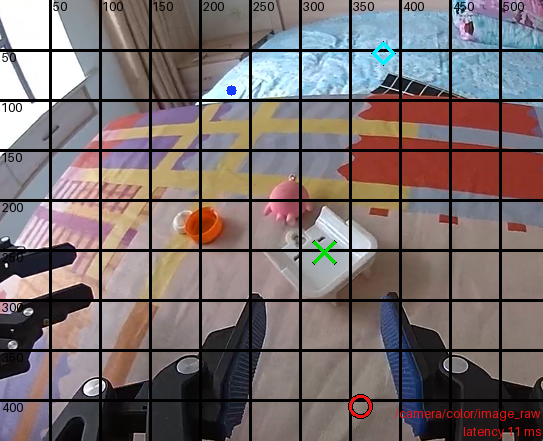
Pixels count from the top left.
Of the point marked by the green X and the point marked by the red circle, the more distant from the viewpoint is the point marked by the green X.
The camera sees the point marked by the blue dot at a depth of 46.4 inches.
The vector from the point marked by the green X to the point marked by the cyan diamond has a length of 44.4 inches.
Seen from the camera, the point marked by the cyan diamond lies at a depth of 41.5 inches.
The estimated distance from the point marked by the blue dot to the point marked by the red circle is 47.3 inches.
